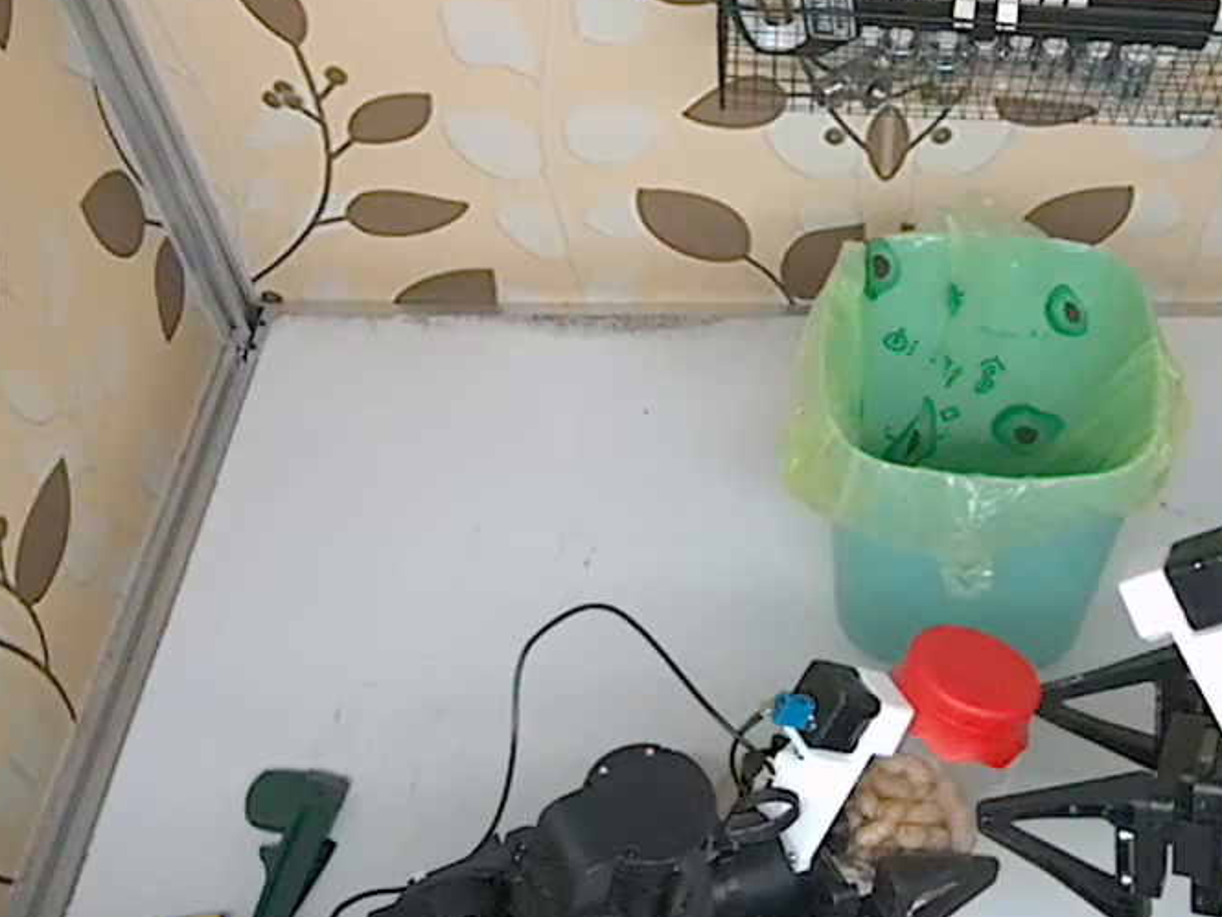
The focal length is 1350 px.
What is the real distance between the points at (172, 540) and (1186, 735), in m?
0.90
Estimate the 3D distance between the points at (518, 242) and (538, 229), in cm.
3.0
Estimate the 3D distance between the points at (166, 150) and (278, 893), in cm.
60.8
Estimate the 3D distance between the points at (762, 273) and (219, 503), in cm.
50.1
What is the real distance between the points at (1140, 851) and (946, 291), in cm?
49.5
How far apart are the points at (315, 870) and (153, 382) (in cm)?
43.1
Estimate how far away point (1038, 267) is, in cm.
91.7
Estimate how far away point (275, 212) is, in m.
1.18
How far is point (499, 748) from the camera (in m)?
0.64
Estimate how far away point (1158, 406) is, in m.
0.82
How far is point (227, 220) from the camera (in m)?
1.19
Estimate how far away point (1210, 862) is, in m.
0.54
